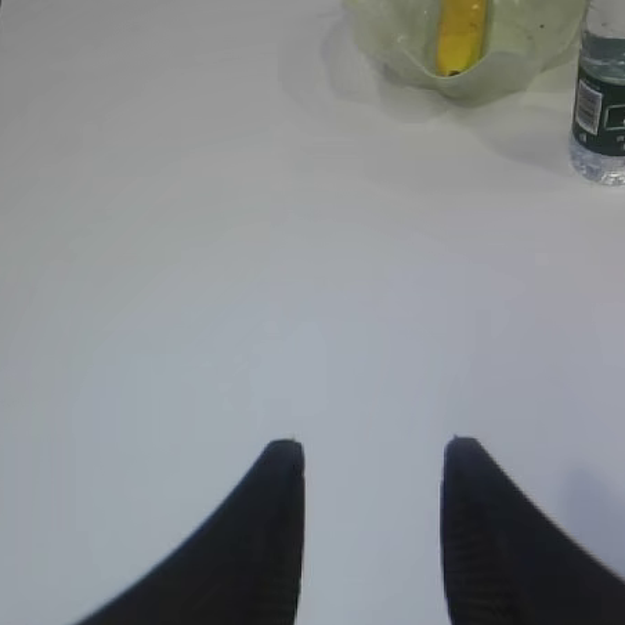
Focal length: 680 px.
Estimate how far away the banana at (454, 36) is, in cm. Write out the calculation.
Actual span ≈ 3.6 cm
Opposite edges: (439, 35), (483, 39)
Apparent span = sqrt((483 - 439)^2 + (39 - 35)^2) = 44 px
Depth = focal length * actual span / apparent span = 680 * 3.6 / 44 = 55.6 cm
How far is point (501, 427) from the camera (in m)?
0.37
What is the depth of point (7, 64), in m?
0.70
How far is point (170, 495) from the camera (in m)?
0.38
